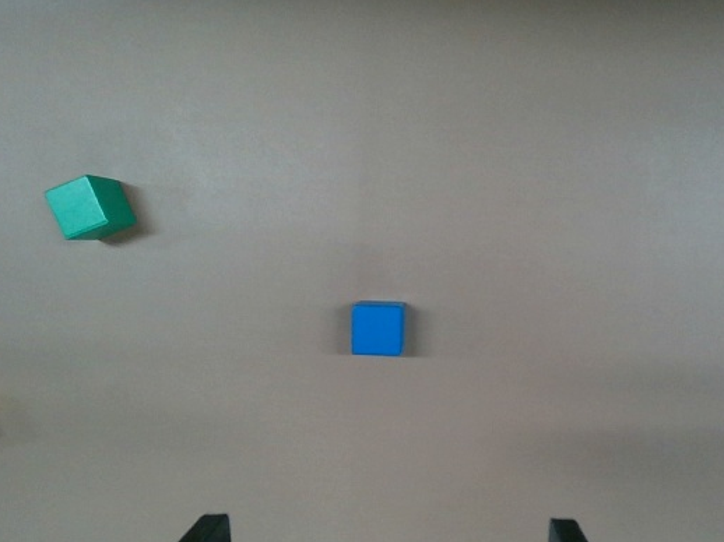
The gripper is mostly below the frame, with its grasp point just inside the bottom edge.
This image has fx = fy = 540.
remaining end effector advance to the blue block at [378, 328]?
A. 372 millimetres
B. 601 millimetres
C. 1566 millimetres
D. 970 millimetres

A

